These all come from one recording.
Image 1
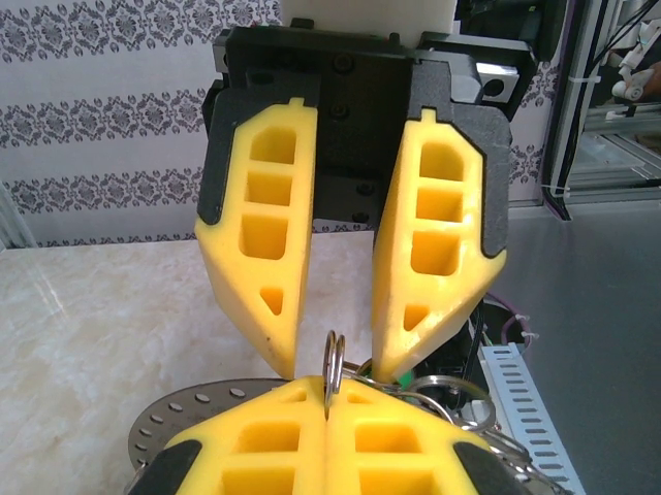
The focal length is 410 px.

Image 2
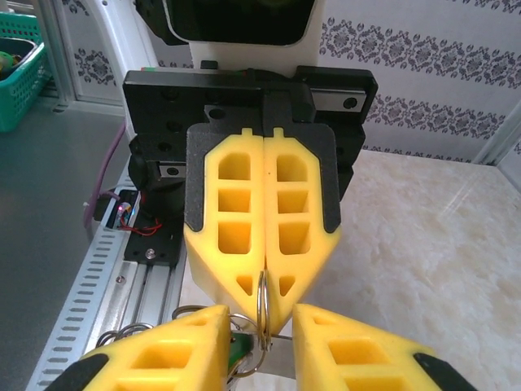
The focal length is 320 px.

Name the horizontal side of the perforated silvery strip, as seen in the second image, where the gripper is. Right
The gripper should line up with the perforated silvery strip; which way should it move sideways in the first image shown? Right
